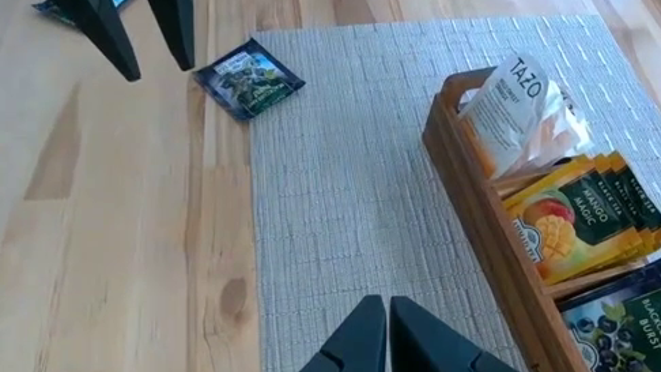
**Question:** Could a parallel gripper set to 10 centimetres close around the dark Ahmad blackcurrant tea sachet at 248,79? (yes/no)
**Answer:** yes

